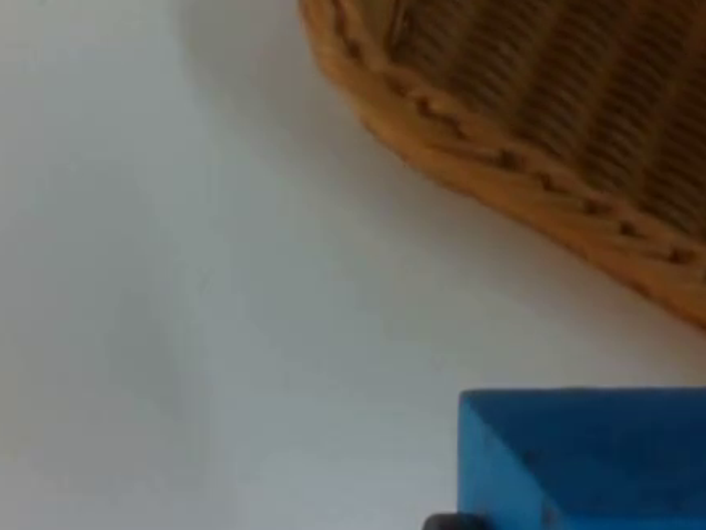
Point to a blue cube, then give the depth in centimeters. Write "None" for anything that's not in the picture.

(640, 529), 8.4 cm

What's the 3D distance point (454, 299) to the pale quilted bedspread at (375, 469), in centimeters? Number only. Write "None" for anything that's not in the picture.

None

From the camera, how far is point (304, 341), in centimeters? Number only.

29.1

